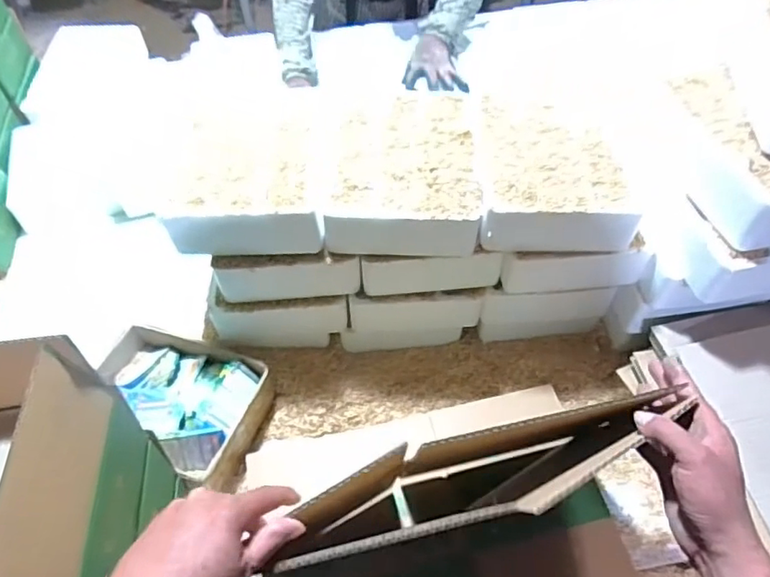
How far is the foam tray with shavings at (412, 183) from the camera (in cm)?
72.9
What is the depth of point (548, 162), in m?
0.677
